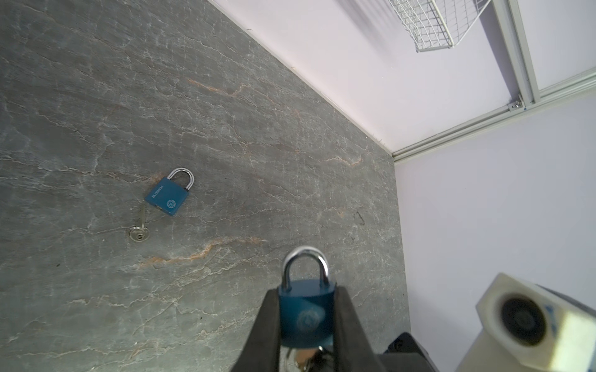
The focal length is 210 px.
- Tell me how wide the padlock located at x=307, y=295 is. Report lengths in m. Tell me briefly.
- The padlock located at x=307, y=295 is roughly 0.022 metres across.
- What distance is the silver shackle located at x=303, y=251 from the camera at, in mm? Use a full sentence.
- The estimated depth of the silver shackle located at x=303, y=251 from the camera is 88 millimetres.
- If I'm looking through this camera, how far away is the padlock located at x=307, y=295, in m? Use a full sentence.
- The distance between the lens and the padlock located at x=307, y=295 is 0.084 metres.
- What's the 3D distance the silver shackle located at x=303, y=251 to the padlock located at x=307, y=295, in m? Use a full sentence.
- Measured in 3D, the distance from the silver shackle located at x=303, y=251 to the padlock located at x=307, y=295 is 0.016 metres.
